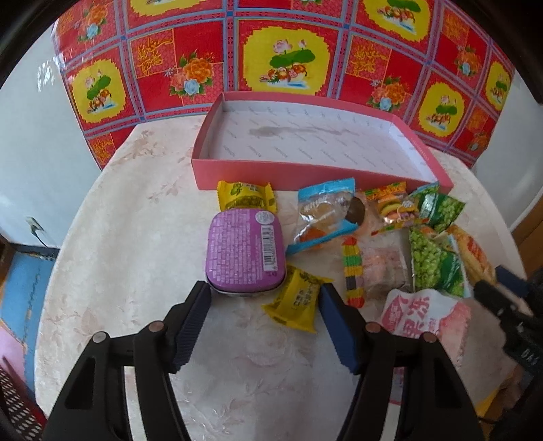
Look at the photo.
Imagine the robot picked up the pink box seen at (291, 141) and placed it at the purple tin seen at (246, 250). Would it have moved the object closer to the camera or farther from the camera?
=> closer
Do you think the purple tin seen at (246, 250) is narrow enough for the gripper fingers if they open to 5 inches? (yes/no)
=> yes
In image coordinates, must the pink box seen at (291, 141) move up or down to reach the purple tin seen at (246, 250)?
=> down
